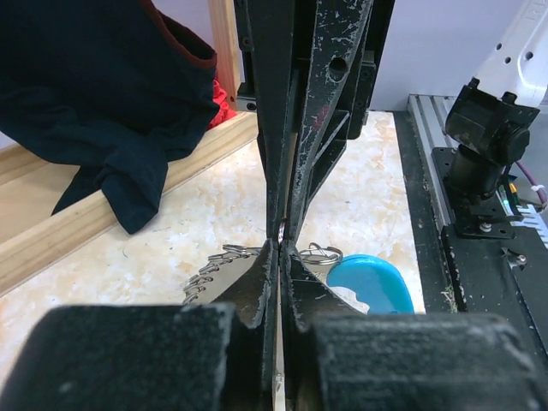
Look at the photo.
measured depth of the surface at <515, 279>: 0.370 m
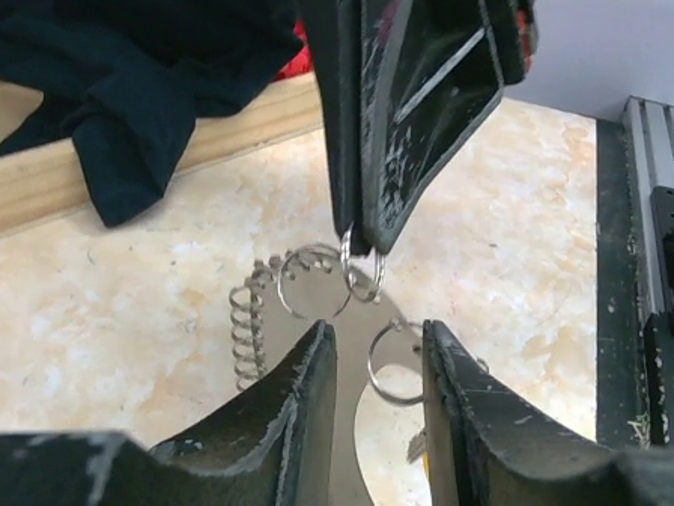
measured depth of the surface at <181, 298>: 0.406 m
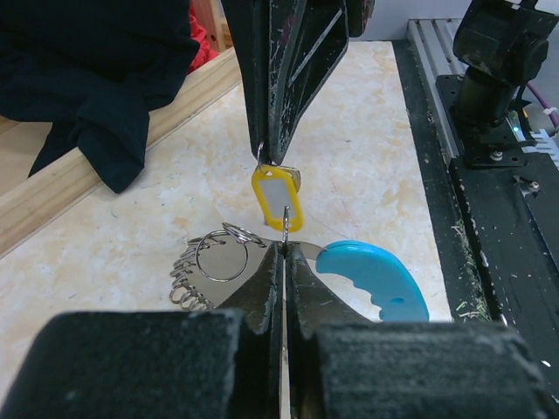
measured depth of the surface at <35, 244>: 0.377 m
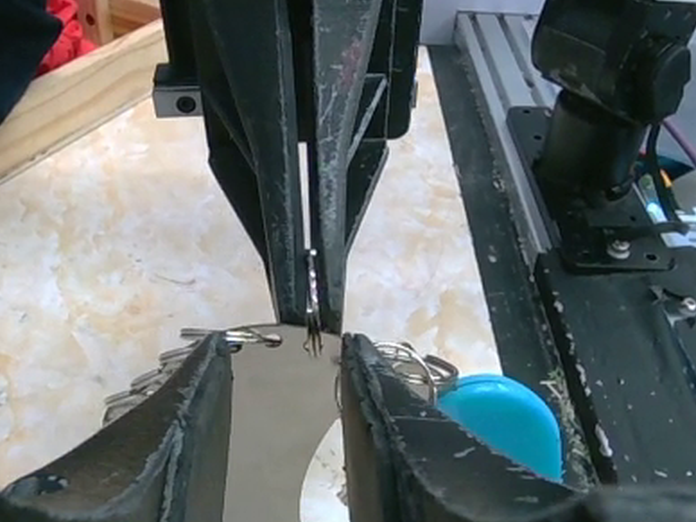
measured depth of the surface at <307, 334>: 0.154 m
